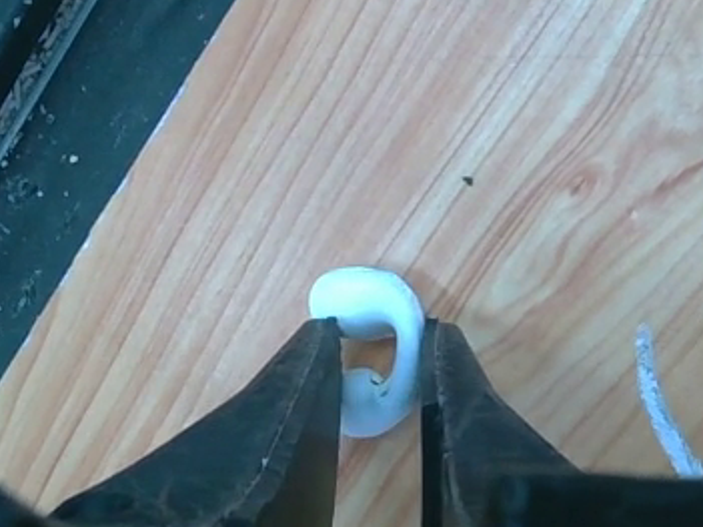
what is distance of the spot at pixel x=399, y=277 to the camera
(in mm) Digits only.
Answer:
158
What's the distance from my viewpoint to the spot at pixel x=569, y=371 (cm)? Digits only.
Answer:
15.2
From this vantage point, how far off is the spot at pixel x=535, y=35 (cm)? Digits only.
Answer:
15.3
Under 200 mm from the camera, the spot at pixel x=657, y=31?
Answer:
yes
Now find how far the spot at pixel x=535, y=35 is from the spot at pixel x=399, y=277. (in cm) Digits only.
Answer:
5.0
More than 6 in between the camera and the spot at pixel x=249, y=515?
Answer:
no
